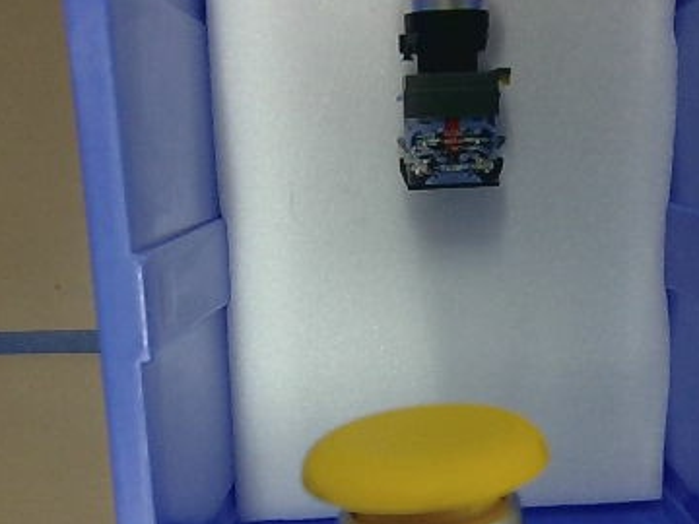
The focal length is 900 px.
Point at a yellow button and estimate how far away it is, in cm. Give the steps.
Location: (426, 466)
Edge pixels: (305, 459), (548, 459)
Size in the image = 548 − 305 = 243 px
True size ≈ 4.0 cm
Depth = focal length × true size / size in the image = 900 × 4.0 / 243 = 14.8 cm
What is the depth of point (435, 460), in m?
0.138
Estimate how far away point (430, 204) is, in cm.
36.9
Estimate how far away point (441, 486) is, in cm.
13.3
